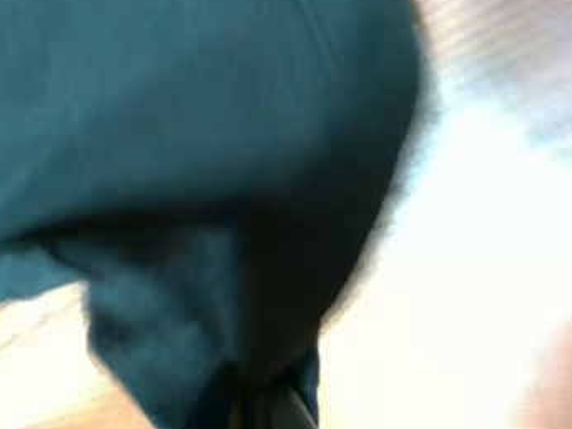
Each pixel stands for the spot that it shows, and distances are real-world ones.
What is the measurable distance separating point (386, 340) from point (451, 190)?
0.066 meters

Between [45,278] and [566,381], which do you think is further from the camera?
[45,278]

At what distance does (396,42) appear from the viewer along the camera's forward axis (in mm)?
127

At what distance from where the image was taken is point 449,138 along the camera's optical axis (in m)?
0.137

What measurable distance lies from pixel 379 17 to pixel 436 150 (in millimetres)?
37

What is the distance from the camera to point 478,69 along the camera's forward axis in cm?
12.4

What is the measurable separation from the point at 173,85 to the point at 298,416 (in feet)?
0.355

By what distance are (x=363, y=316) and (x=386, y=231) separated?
38 millimetres

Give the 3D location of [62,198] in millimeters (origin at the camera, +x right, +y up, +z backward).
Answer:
(-83, 6, -194)

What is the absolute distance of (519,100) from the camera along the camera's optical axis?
0.415 ft

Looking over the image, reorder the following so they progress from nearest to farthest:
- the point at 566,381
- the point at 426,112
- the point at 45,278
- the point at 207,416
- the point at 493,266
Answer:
the point at 207,416
the point at 426,112
the point at 493,266
the point at 566,381
the point at 45,278

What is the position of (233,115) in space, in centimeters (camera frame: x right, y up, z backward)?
(-1.5, 2.8, -15.3)

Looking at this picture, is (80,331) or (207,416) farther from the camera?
(80,331)

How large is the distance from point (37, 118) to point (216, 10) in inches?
3.10

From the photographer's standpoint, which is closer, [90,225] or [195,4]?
[195,4]

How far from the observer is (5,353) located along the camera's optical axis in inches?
10.84

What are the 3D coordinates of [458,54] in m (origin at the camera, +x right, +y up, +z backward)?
(0.039, 0.036, -0.123)

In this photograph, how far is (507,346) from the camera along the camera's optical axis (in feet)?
0.578

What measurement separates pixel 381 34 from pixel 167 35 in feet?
0.189

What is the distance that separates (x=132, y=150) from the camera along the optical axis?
171 mm

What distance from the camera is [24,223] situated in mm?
208

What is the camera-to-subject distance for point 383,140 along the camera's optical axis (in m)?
0.144

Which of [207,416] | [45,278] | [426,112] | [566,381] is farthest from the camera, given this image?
[45,278]
